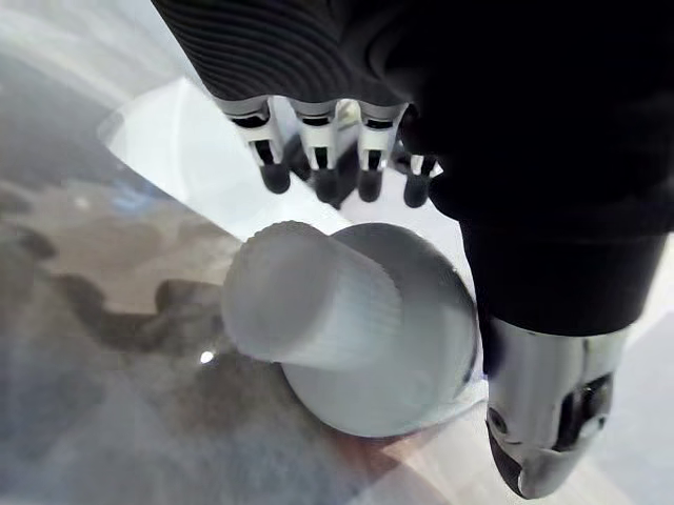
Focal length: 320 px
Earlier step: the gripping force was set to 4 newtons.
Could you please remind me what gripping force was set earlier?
The gripping force was set to 4 newtons.

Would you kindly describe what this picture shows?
A black and silver robotic hand is held close to a white container with a ridged cap, beside a shiny grey surface with reflections.

I want to know how far the white cap at column 315, row 310 is from pixel column 213, row 452. Measure in cm. Return JSON.
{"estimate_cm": 2.8}

Let me know the depth of the white cap at column 315, row 310. Measure in cm. Return JSON.
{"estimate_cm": 5.3}

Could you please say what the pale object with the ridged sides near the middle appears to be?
A white bottle cap

Need the farther of pixel column 213, row 452 and pixel column 430, row 267 from the camera. Return JSON.
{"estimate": "pixel column 430, row 267"}

Please give distance of pixel column 281, row 324 from pixel column 412, row 324. Measure in cm. Return JSON.
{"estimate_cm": 2.8}

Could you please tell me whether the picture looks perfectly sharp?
No, the picture looks rather soft and blurry in places.

